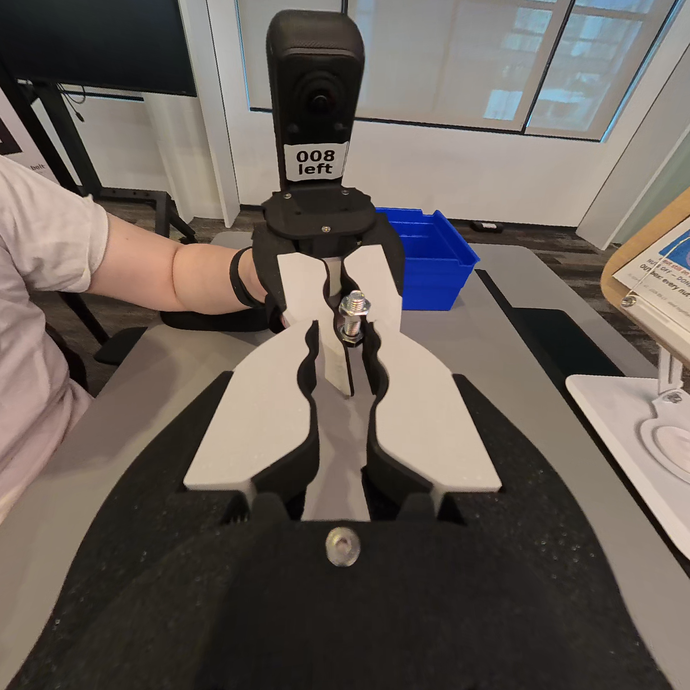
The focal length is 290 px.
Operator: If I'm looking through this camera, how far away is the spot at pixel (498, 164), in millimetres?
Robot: 2536 mm
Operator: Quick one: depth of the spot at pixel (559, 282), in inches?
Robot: 23.8 in
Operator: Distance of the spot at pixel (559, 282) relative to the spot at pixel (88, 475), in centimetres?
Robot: 80.8 cm
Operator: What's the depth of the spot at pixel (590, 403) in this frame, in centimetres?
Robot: 36.9 cm
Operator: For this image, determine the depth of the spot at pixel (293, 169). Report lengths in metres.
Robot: 0.187 m
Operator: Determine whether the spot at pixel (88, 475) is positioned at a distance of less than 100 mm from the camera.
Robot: no
